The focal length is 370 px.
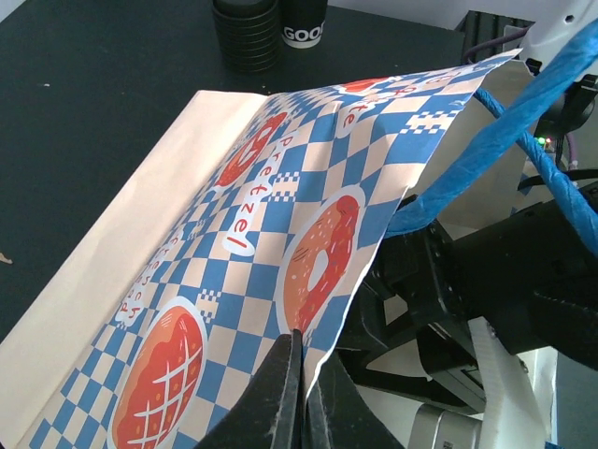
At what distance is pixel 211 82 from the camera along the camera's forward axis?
51.7cm

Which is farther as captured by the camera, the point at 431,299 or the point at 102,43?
the point at 102,43

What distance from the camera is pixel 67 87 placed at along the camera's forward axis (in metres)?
0.508

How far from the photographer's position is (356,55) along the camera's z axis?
1.812 feet

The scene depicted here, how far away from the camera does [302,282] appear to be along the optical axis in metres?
0.121

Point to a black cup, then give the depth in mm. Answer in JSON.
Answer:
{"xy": [305, 19], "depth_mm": 511}

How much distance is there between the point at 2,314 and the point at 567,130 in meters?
0.579

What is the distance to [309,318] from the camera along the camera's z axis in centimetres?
10.0

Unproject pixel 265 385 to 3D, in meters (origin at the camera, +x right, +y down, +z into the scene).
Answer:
(-0.006, 0.028, 0.064)

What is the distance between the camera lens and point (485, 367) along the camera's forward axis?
135mm

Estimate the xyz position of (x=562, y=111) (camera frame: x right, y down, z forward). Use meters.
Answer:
(0.241, -0.106, 0.332)

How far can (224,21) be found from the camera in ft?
1.524

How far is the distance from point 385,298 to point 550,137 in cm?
31.2

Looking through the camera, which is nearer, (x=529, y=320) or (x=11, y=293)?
(x=529, y=320)

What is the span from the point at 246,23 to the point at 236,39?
2.8cm

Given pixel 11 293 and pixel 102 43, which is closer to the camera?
pixel 11 293

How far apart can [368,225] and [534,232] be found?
0.087 meters

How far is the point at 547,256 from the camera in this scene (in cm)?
13.9
